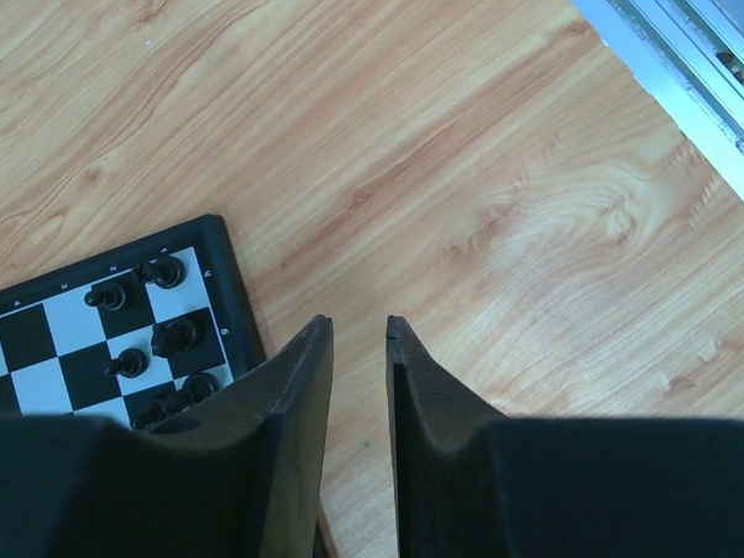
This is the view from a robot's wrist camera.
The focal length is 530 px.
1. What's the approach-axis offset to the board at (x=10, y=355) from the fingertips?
6.8 cm.
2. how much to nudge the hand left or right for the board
Left by 20.3 cm.
